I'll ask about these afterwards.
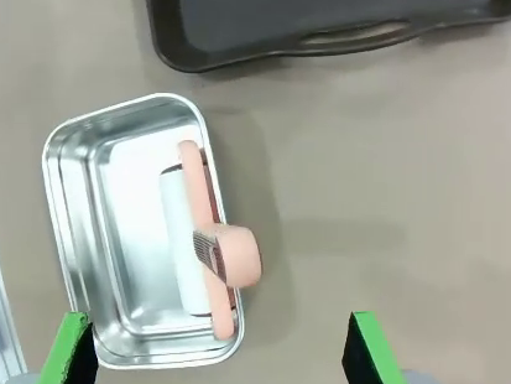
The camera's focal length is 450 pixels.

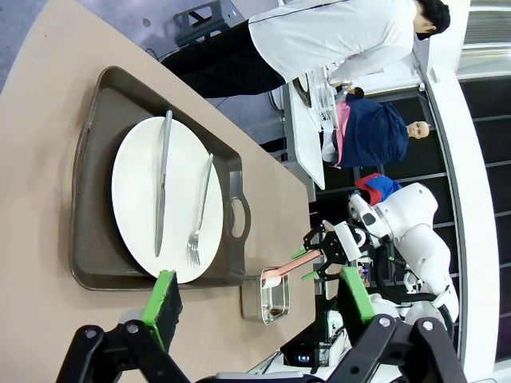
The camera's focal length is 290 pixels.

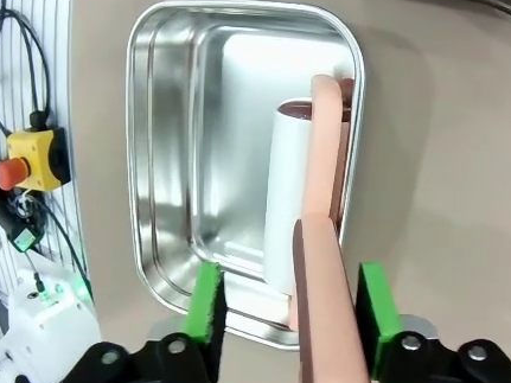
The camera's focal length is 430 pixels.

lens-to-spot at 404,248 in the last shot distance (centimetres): 24.4
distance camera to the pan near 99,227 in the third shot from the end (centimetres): 34.9
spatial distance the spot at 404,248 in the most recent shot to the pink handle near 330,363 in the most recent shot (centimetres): 15.4
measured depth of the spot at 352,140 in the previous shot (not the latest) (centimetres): 223.4
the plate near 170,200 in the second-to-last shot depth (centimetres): 43.4
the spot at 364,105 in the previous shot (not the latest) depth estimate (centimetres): 220.2
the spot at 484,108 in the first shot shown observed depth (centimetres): 30.2
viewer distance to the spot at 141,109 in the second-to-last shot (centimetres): 41.1
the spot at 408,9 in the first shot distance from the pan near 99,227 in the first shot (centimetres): 29.6
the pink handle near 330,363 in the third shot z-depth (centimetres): 10.7
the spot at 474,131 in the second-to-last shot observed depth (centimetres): 390.9
